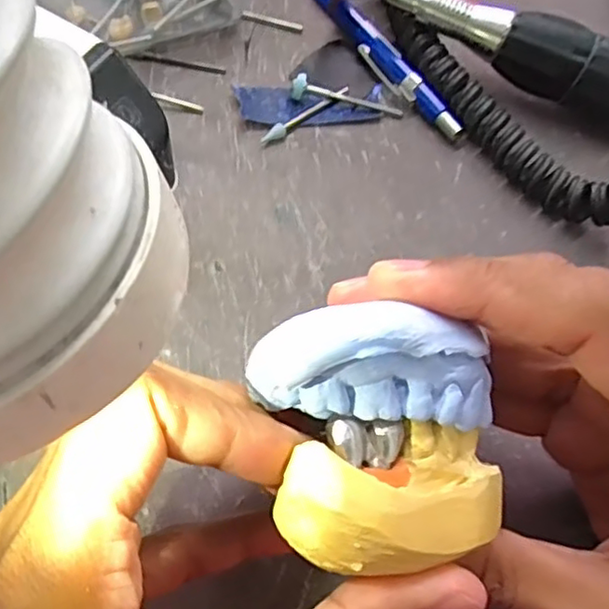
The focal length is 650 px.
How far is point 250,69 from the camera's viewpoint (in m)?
0.29

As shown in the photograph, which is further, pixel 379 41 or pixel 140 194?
pixel 379 41

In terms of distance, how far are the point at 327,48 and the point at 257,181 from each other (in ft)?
0.26

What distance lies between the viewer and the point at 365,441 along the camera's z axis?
0.445 ft

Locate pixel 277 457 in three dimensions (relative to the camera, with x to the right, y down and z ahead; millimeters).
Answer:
(-6, 31, 130)

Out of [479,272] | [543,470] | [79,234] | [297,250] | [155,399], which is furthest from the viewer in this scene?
[297,250]

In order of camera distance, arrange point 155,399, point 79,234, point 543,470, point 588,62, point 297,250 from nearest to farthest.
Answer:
point 79,234 < point 155,399 < point 543,470 < point 297,250 < point 588,62

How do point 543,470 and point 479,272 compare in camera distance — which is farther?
point 543,470

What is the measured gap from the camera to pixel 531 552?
15.6 cm

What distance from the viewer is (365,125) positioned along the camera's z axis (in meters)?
0.28

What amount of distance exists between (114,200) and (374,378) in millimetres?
67

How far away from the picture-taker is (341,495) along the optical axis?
0.12m

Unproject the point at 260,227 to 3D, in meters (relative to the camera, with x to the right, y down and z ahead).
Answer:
(-0.017, -0.029, 0.249)

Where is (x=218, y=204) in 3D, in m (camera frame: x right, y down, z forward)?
(-0.034, -0.038, 0.252)

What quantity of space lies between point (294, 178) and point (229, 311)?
65mm

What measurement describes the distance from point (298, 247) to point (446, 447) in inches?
4.79

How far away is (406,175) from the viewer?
0.27m

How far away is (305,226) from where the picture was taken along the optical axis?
0.827 feet

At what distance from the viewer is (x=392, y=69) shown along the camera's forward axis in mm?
289

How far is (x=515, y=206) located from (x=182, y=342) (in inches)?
5.64

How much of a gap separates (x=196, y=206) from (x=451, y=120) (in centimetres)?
10.9

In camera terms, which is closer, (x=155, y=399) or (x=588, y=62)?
(x=155, y=399)

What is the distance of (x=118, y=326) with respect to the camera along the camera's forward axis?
0.286 ft
